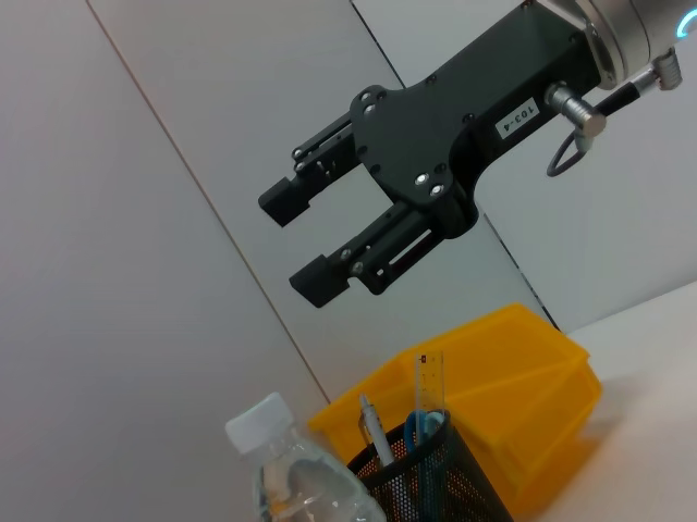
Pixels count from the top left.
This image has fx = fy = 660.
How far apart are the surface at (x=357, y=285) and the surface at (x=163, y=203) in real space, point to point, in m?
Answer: They're about 0.234m apart.
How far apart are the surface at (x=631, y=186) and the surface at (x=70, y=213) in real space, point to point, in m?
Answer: They're about 0.642m apart.
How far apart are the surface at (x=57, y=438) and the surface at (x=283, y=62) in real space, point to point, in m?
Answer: They're about 0.526m apart.
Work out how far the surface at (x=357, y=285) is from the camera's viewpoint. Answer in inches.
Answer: That's 29.7in.
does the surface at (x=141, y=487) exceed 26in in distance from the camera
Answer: no
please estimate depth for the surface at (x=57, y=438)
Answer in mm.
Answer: Close to 508mm.
